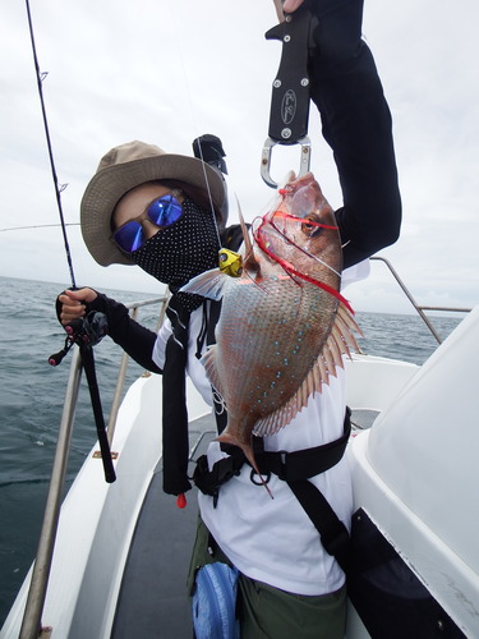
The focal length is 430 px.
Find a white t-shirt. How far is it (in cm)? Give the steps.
Location: (279, 518)
Edge pixels: (286, 589), (342, 275)
Apparent size = √((342 - 286)² + (589 - 275)²) = 319 px
Actual size ≈ 56.4 cm
Depth = focal length × actual size / apparent size = 430 × 56.4 / 319 = 76.0 cm
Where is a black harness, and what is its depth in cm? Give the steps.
Location: (294, 479)
Edge pixels: (202, 455), (346, 528)
Apparent size = √((346 - 202)² + (528 - 455)²) = 161 px
Actual size ≈ 28.0 cm
Depth = focal length × actual size / apparent size = 430 × 28.0 / 161 = 74.8 cm
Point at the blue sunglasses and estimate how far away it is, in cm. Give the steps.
Location: (152, 214)
Edge pixels: (118, 244), (178, 201)
Apparent size = √((178 - 118)² + (244 - 201)²) = 74 px
Actual size ≈ 15.3 cm
Depth = focal length × actual size / apparent size = 430 × 15.3 / 74 = 88.9 cm
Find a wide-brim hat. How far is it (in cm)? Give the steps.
Location: (129, 178)
Edge pixels: (81, 223), (194, 157)
Apparent size = √((194 - 81)² + (223 - 157)²) = 131 px
Actual size ≈ 28.7 cm
Depth = focal length × actual size / apparent size = 430 × 28.7 / 131 = 94.2 cm
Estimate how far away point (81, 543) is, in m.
1.061
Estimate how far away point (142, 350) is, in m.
1.133
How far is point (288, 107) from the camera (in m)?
0.631
